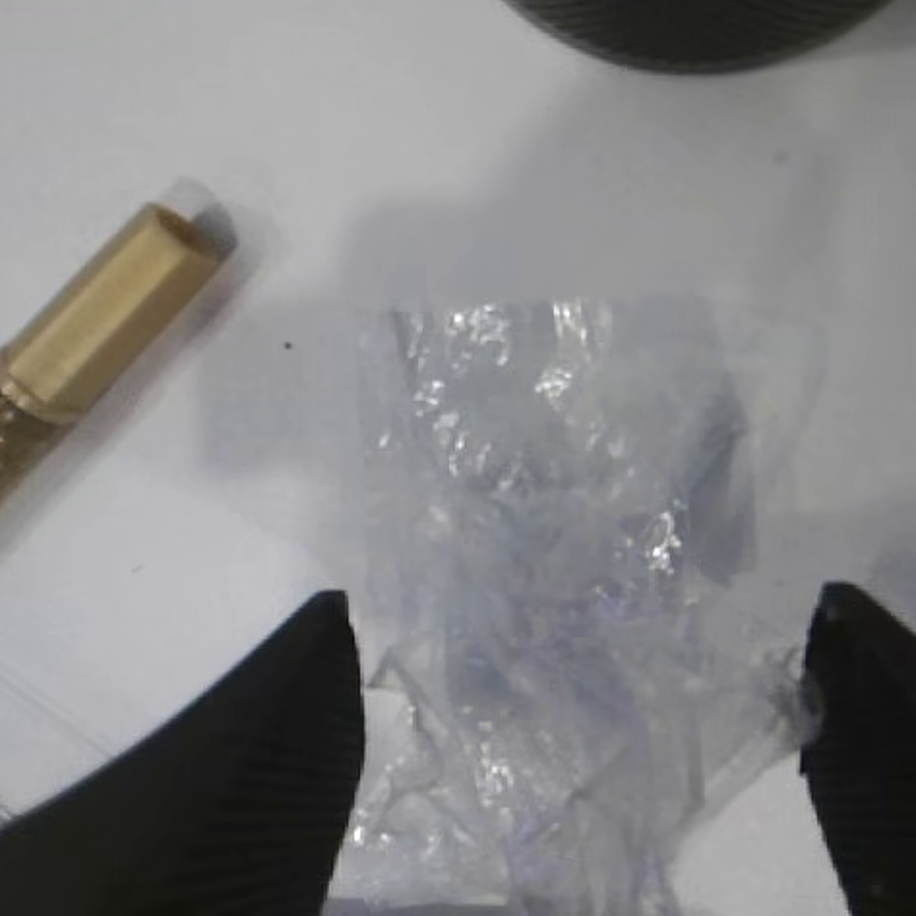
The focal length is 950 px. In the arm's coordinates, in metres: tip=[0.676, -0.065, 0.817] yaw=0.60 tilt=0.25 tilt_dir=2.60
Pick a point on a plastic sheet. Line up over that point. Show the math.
Plastic sheet: at (570, 694)
Where the gripper would land: (587, 559)
Gap right in the image: about -0.002 m
Gap up in the image: about -0.021 m
Image right, in the arm's axes = (cos(yaw), sin(yaw)) = (cos(0.60), sin(0.60)) = (0.825, 0.565)
Image up, in the arm's axes = (-sin(yaw), cos(yaw)) = (-0.565, 0.825)
Move = gap right * image right + gap up * image up = -0.002 * (0.825, 0.565) + (-0.021) * (-0.565, 0.825) = (0.010, -0.018) m
Target = tip + move = (0.676, -0.065) + (0.010, -0.018) = (0.686, -0.083) m
Length of the move = sqrt(0.010^2 + (-0.018)^2) = 0.021 m
Lined up before moving (within 0.02 m)? 0.021 >= 0.02, so no
